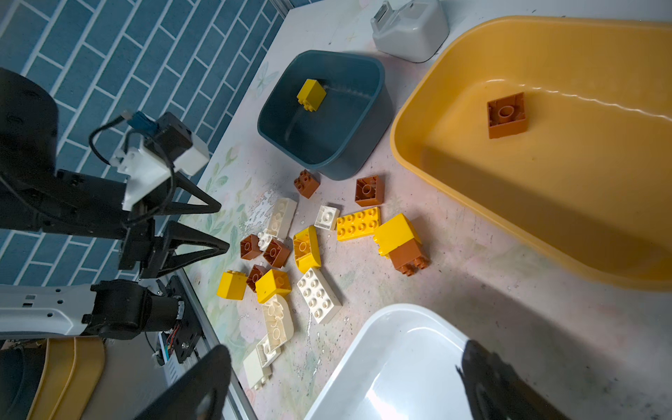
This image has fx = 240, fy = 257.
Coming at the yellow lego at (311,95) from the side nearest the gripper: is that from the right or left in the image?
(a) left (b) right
(b)
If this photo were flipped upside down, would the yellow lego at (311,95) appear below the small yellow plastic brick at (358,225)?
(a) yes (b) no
(a)
